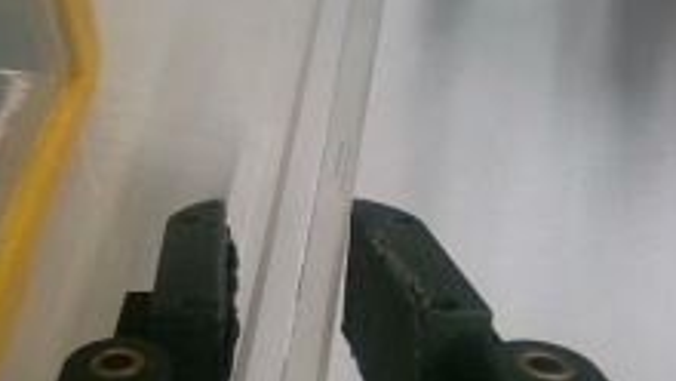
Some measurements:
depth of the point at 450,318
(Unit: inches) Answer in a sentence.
In this image, the depth of the point at 450,318 is roughly 3.1 inches.
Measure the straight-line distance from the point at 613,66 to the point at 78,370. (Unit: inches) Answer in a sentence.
The direct distance between the point at 613,66 and the point at 78,370 works out to 10.0 inches.
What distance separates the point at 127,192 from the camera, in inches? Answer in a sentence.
The camera is separated from the point at 127,192 by 8.3 inches.
